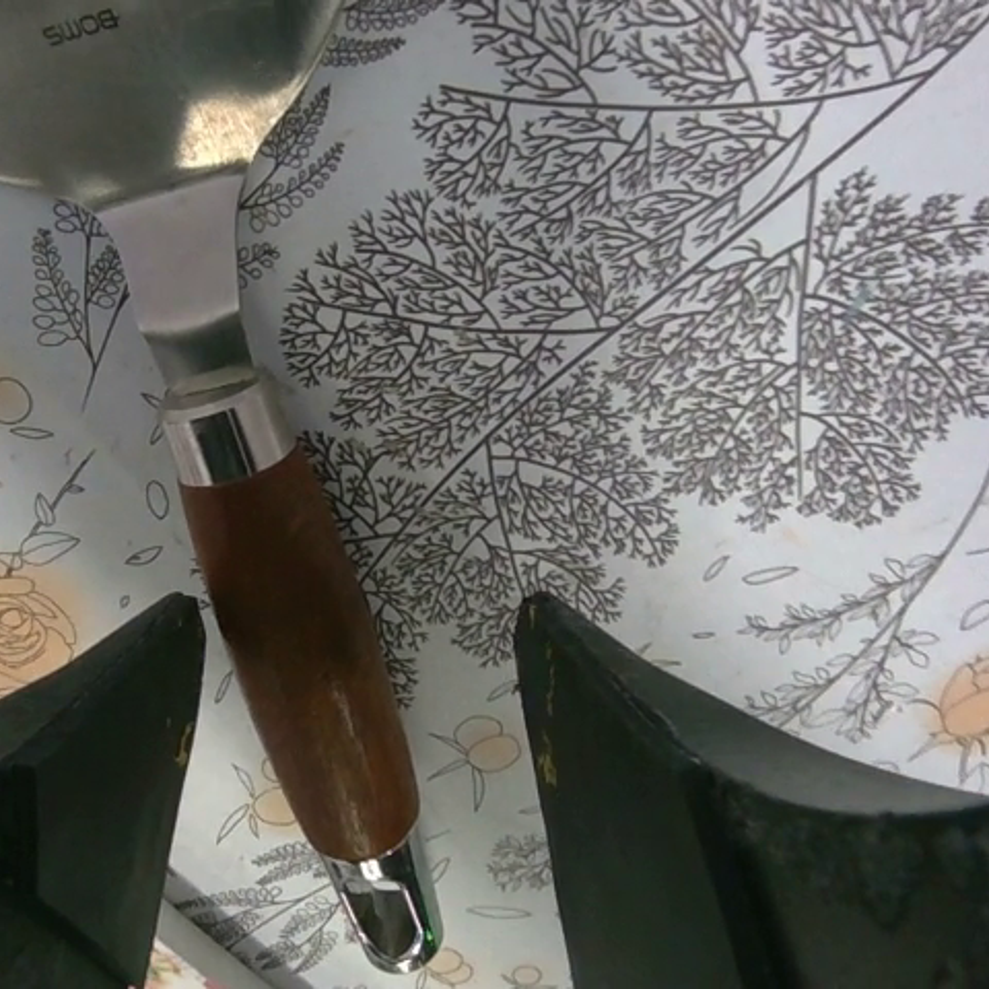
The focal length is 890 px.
Input: How far to the side of the end effector does the wooden handle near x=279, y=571 lie? Answer in cm. Just the number. Use signs: + is left.
Output: 1.3
Input: you're the gripper. is the spatula less than 3 cm from your fingertips? Write 1 for yes and 0 for no.
Output: 0
